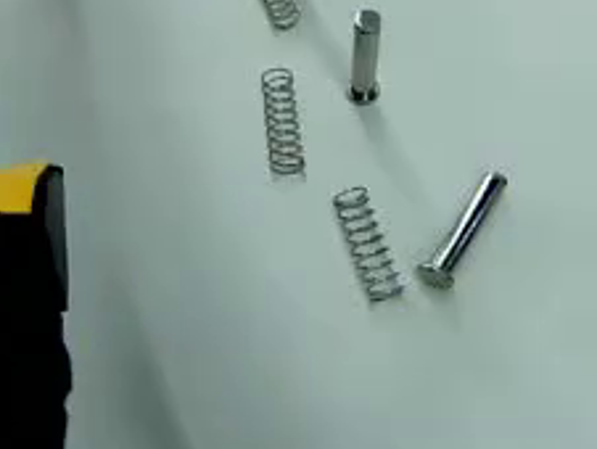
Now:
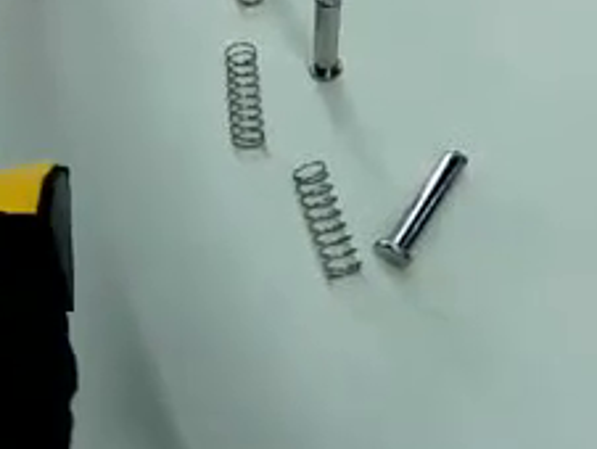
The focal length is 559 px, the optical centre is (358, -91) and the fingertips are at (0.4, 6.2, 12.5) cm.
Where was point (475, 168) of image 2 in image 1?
[515, 190]
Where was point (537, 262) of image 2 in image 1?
[575, 281]
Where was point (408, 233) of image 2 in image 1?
[449, 256]
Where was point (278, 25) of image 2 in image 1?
[313, 48]
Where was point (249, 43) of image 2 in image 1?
[286, 68]
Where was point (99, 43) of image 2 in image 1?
[131, 69]
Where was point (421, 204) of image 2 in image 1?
[462, 227]
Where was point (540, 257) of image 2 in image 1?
[578, 276]
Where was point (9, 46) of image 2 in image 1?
[39, 71]
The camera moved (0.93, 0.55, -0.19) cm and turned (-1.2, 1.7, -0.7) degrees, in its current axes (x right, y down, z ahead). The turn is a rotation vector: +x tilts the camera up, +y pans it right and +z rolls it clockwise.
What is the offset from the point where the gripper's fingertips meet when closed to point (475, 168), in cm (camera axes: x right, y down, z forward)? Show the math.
Same point in image 1: (515, 190)
Lens distortion: too large to triangulate
Depth: about 23.3 cm
Right of the camera: about 5.4 cm
Down from the camera: about 11.9 cm
Offset = (right, down, depth) - fingertips = (5.4, 11.9, 23.3) - (0.4, 6.2, 12.5) = (5.0, 5.7, 10.8) cm
Between the fingers? no
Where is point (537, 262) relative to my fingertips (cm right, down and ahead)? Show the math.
Same point in image 1: (575, 281)
Lens distortion: too large to triangulate
Depth: about 19.6 cm
Right of the camera: about 7.7 cm
Down from the camera: about 15.2 cm
Offset = (right, down, depth) - fingertips = (7.7, 15.2, 19.6) - (0.4, 6.2, 12.5) = (7.3, 9.0, 7.1) cm
Between the fingers? no
